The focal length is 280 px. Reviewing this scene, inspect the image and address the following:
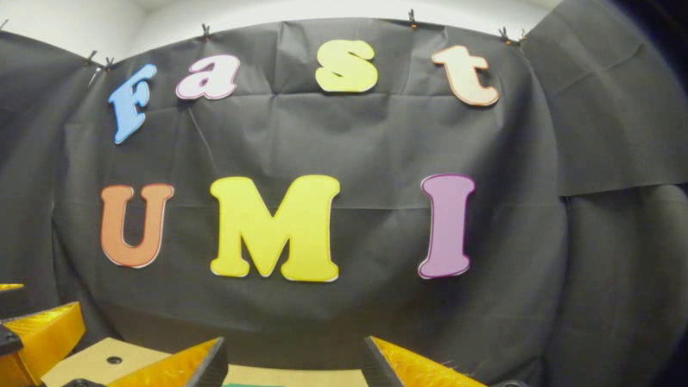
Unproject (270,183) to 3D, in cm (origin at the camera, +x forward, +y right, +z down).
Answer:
(72.2, -19.5, -3.2)

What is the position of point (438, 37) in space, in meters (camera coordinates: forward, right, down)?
(0.868, 0.394, -0.693)

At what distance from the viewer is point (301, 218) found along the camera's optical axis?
2.289 ft

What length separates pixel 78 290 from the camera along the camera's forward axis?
56.9cm

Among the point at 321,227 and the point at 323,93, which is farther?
the point at 323,93

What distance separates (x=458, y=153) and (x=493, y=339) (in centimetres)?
64.1

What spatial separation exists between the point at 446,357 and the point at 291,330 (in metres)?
0.500

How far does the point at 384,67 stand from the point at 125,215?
3.262 ft

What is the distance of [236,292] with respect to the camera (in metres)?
0.649

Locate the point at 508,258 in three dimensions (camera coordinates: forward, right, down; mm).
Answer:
(695, 498, 197)

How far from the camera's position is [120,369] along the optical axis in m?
0.420

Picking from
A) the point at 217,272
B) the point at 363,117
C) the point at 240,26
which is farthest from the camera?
the point at 240,26

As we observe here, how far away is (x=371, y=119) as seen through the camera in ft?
2.565

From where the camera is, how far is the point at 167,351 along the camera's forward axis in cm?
60.1

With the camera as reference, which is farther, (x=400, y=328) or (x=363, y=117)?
(x=363, y=117)

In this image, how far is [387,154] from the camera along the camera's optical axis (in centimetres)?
75.5

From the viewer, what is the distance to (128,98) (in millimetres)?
762

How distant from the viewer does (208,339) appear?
618 millimetres

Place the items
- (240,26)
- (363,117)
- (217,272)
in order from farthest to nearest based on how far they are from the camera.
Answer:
1. (240,26)
2. (363,117)
3. (217,272)

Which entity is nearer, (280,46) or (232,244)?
(232,244)

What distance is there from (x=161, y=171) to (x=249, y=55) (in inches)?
21.51

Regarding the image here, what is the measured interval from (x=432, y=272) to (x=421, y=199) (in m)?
0.220

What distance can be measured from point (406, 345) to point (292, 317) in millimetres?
359
